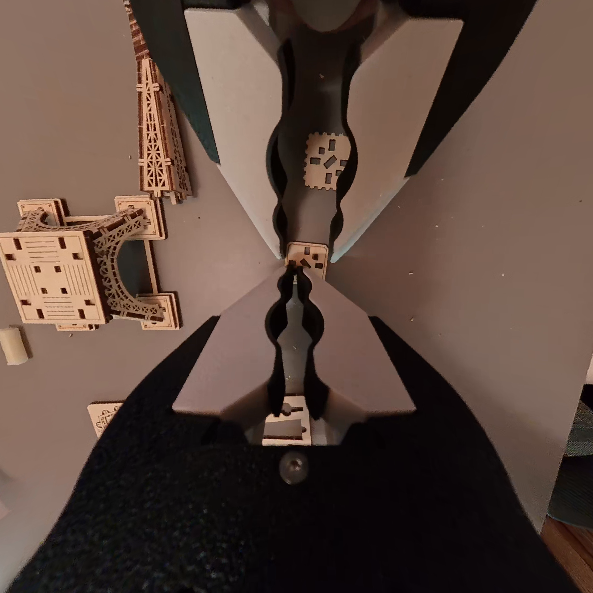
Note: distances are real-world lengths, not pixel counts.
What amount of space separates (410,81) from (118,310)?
16.2 cm

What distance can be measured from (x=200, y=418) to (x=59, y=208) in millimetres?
165

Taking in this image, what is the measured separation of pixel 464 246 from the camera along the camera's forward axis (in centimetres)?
14.8

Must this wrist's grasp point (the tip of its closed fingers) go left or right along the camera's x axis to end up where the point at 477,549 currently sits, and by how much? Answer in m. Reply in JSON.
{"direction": "right", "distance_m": 0.029}

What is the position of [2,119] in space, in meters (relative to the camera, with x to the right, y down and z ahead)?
(-0.164, -0.098, 0.139)

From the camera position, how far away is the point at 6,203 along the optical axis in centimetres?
15.1

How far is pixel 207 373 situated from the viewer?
7.4 centimetres

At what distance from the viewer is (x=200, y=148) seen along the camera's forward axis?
14.0 cm

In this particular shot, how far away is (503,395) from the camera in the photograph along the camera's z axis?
173 millimetres

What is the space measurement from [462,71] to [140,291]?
18.4 cm

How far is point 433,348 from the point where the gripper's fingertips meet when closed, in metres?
0.10

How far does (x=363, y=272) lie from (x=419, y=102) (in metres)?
0.09

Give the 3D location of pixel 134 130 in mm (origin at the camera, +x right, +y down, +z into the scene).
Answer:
(-90, -92, 138)

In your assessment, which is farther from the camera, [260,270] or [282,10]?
[260,270]

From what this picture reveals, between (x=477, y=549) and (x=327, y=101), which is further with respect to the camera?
(x=327, y=101)

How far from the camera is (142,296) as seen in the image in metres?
0.16

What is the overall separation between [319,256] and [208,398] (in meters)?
0.10

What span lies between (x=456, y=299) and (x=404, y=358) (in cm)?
10.3

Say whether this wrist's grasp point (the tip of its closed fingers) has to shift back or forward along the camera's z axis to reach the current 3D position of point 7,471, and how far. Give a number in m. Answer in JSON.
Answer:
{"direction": "forward", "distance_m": 0.057}

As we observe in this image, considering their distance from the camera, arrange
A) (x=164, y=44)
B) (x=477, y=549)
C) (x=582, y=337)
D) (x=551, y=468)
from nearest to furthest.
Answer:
1. (x=477, y=549)
2. (x=164, y=44)
3. (x=582, y=337)
4. (x=551, y=468)

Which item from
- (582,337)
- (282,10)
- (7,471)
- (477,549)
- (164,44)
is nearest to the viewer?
(477,549)

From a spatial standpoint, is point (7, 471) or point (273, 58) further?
point (7, 471)

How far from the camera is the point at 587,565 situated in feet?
1.54

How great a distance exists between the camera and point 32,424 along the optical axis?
19.6cm

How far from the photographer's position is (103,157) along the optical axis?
142mm

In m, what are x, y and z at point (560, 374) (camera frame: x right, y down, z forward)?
(0.177, 0.052, 0.167)

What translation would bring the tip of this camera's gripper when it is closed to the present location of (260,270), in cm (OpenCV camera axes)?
(-2.3, -0.2, 0.5)
